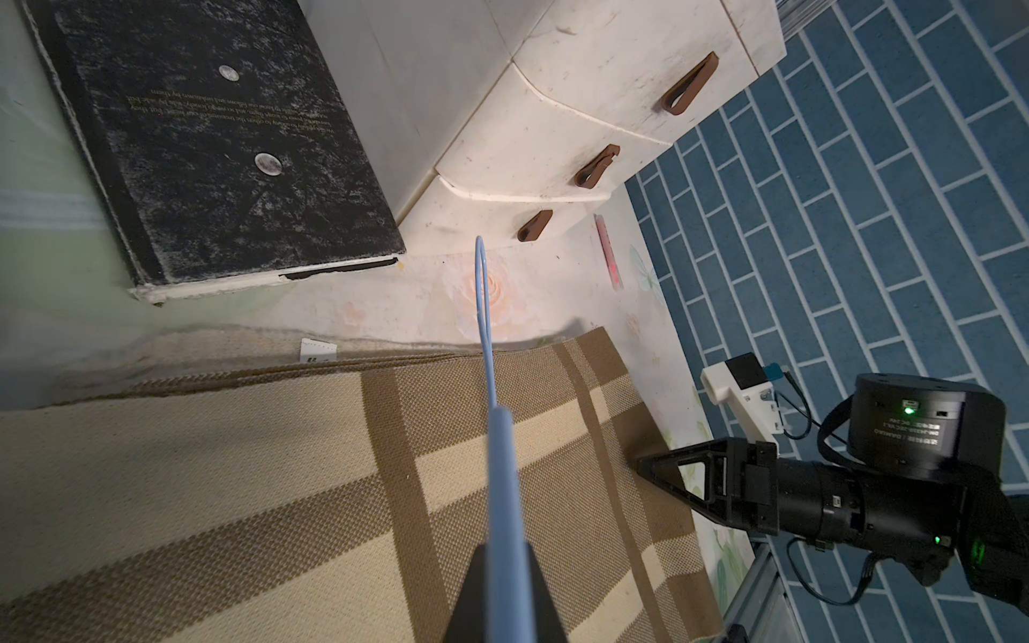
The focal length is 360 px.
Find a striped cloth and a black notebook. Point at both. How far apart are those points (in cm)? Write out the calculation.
Striped cloth: at (252, 505), depth ≈ 16.5 cm
Black notebook: at (212, 128), depth ≈ 20.7 cm
Offset in the image plane ≈ 19.3 cm
Depth offset = 20.7 − 16.5 = 4.2 cm
Total distance = √(offset in the image plane² + depth offset²) = √(19.3² + 4.2²) = 19.8 cm
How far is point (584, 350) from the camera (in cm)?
35.9
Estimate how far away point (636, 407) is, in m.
0.38
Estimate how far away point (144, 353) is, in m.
0.17
